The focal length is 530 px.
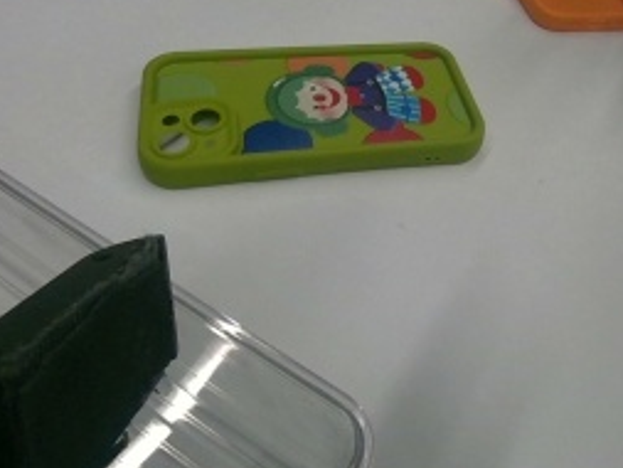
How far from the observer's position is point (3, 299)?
196 mm

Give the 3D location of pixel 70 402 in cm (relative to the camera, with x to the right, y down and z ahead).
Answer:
(-2.7, 1.9, 6.5)

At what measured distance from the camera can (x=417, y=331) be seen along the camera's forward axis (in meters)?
0.188

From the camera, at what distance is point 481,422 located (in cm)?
16.9

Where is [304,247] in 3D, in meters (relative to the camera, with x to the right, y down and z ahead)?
(-0.002, 0.005, 0.209)

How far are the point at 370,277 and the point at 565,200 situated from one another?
9.9 centimetres

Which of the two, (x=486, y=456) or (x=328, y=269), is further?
(x=328, y=269)

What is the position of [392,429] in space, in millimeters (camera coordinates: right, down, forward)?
(26, 62, 168)

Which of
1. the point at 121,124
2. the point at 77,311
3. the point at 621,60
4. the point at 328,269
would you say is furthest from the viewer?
the point at 621,60

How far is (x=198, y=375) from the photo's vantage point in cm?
17.9

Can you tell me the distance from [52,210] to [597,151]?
0.241 metres

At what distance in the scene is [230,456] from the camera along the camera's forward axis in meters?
0.164

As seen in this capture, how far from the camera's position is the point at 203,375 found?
0.587ft

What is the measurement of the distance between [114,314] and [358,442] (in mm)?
115

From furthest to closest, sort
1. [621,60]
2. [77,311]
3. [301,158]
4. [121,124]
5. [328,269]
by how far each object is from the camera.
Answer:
1. [621,60]
2. [121,124]
3. [301,158]
4. [328,269]
5. [77,311]

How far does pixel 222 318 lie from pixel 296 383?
35mm

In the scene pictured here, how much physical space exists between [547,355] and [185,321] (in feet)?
0.418

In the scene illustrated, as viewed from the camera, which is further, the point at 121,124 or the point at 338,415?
the point at 121,124

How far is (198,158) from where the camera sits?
221 mm

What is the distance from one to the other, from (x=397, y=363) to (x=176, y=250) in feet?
0.302

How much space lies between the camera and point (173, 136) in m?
0.229

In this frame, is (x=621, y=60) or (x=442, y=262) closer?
(x=442, y=262)

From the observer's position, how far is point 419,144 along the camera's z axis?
0.227m
